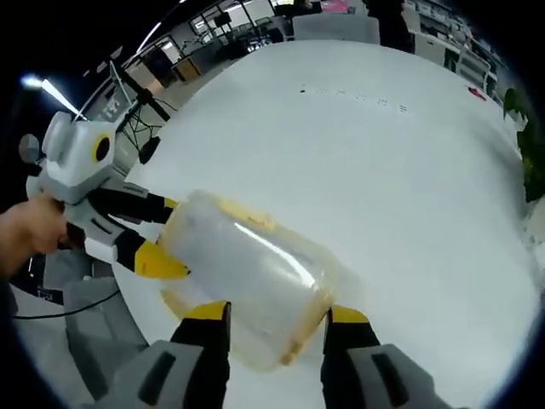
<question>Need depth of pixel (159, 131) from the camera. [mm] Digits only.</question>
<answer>491</answer>
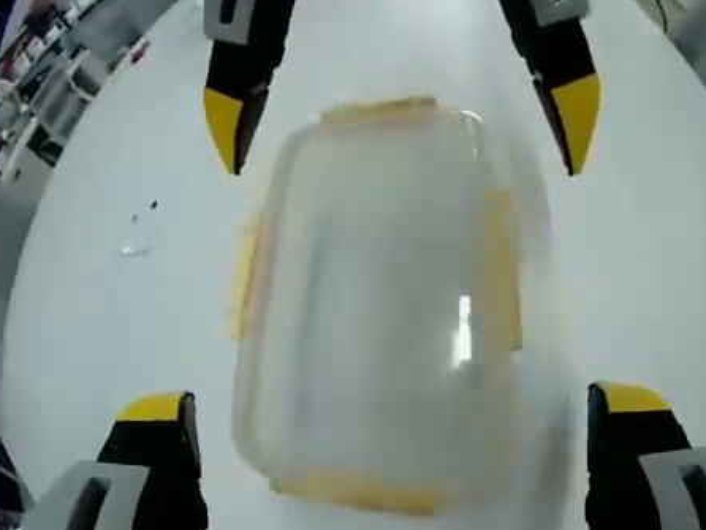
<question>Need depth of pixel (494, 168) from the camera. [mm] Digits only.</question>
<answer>204</answer>
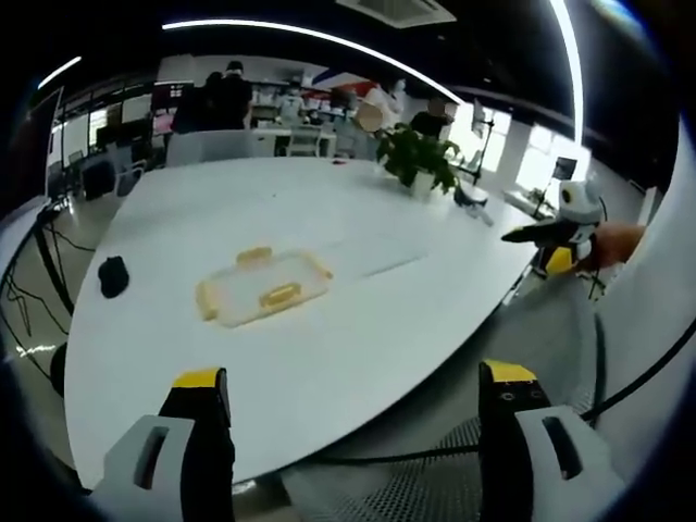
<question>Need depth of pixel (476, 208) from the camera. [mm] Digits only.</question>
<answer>883</answer>
